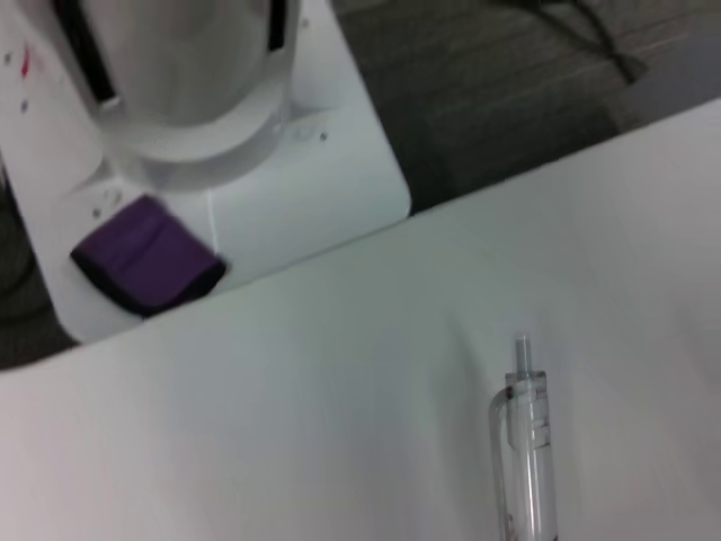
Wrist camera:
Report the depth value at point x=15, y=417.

207 millimetres

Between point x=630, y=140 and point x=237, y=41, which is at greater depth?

Point x=237, y=41

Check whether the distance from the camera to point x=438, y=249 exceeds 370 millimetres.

No

